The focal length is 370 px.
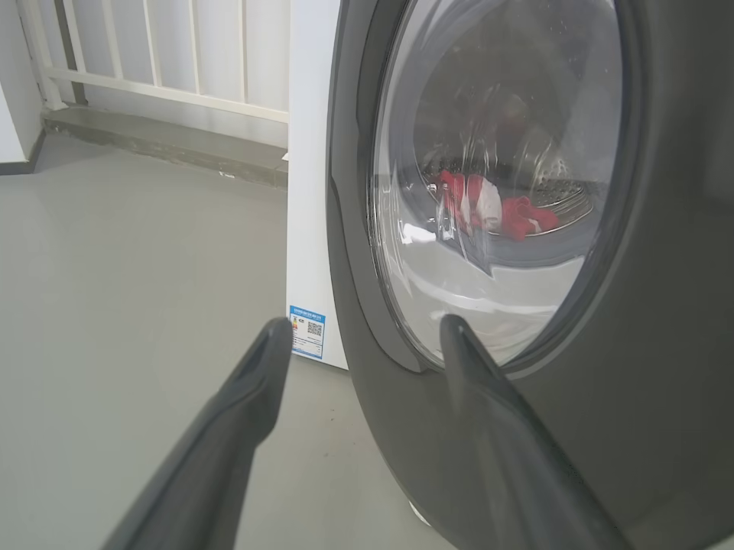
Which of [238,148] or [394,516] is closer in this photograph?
[394,516]

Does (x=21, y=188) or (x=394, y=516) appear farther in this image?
(x=21, y=188)

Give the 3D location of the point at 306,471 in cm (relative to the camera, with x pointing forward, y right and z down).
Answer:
(55.5, -9.2, 30.3)

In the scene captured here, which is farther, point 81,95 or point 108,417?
point 81,95

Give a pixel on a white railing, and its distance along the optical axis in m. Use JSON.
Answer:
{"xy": [154, 53], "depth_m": 1.410}

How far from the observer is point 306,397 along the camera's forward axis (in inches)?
26.44

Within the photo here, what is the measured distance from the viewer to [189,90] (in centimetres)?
146.4

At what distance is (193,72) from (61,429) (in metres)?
1.337

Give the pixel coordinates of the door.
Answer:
(716, 229)

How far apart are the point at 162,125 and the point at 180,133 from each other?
12.2 centimetres

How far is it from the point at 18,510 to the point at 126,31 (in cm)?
161.8

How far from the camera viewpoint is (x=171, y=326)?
775 mm

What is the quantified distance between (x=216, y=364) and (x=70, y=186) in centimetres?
105.2

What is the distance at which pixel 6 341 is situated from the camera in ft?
2.249

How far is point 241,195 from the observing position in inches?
54.13

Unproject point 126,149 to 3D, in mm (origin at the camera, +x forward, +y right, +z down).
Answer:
(1576, -1013, -530)

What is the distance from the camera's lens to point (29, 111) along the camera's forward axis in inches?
54.56

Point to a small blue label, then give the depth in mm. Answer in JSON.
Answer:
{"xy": [307, 333], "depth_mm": 682}

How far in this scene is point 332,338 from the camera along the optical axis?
67.1cm

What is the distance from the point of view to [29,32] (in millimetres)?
1419
